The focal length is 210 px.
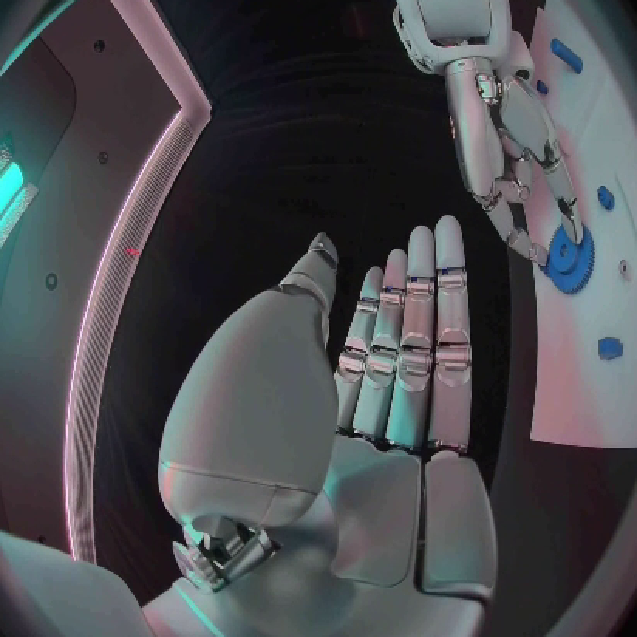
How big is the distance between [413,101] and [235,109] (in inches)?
46.19

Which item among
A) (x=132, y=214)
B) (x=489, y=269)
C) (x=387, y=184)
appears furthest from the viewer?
(x=132, y=214)

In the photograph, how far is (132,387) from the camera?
849 mm

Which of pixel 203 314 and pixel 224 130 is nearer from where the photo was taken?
pixel 203 314

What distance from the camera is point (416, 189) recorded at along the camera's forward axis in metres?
0.684

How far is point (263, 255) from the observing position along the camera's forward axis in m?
0.785

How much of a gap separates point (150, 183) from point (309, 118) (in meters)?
1.049

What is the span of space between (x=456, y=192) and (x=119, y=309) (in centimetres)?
182.8

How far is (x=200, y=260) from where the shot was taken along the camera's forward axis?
87.8 cm

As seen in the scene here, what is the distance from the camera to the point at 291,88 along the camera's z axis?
102.5 centimetres

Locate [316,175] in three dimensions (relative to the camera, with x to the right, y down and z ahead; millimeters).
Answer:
(-7, -478, 809)

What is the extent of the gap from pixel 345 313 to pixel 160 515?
1.117 metres

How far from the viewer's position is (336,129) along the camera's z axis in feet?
2.774

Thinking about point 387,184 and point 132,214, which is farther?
point 132,214

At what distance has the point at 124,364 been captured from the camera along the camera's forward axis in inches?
35.48

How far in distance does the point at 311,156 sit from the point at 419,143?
47.8 centimetres

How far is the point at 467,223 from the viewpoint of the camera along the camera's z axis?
0.610 meters

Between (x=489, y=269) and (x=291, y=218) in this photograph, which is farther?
(x=291, y=218)

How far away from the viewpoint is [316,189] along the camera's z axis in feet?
2.595

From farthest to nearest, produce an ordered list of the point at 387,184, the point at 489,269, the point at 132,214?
the point at 132,214 > the point at 387,184 > the point at 489,269

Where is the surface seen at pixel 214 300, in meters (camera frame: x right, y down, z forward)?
(-0.426, -0.057, 0.803)

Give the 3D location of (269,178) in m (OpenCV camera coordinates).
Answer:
(-0.220, -0.514, 0.876)

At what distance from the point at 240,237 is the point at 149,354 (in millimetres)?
672
